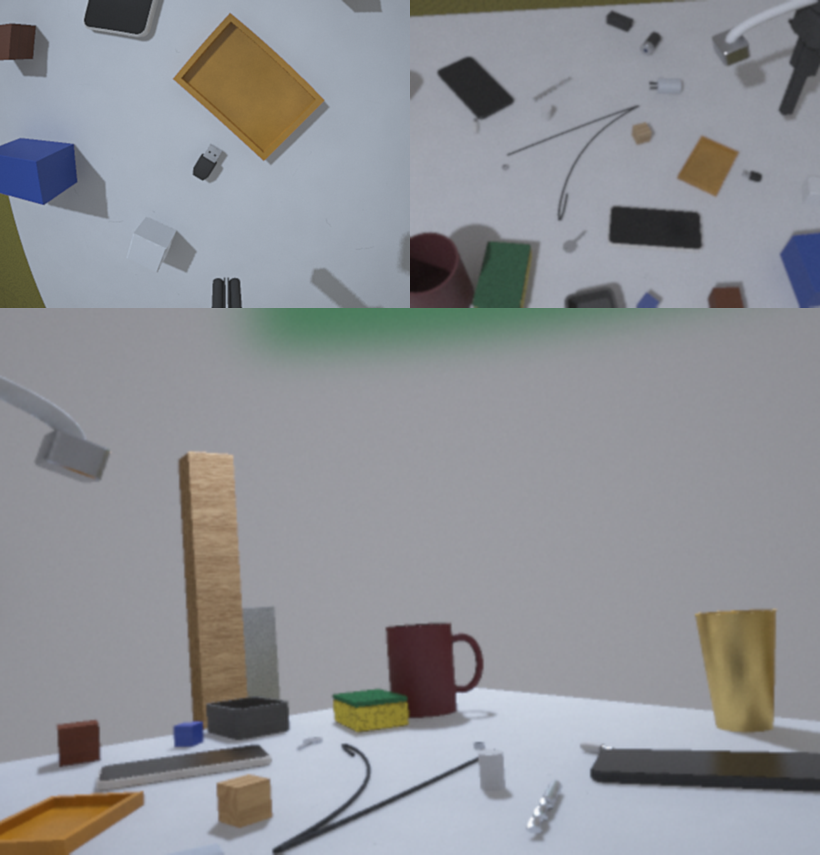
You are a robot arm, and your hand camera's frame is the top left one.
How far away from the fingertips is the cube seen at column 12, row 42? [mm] 287 mm
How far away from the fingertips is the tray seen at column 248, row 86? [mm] 156 mm
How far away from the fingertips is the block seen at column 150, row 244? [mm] 126 mm
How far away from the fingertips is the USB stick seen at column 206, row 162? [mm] 121 mm
